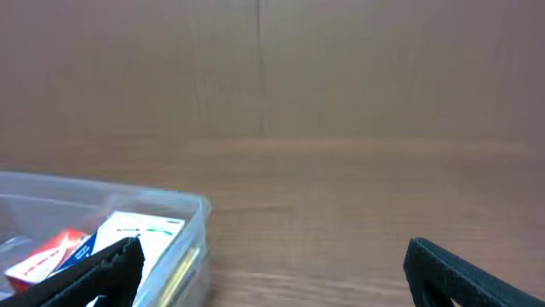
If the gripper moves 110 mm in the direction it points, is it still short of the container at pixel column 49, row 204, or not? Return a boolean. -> True
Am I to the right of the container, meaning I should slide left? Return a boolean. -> True
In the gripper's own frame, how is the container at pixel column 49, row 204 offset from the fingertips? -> Left: 275 mm, down: 128 mm, forward: 208 mm
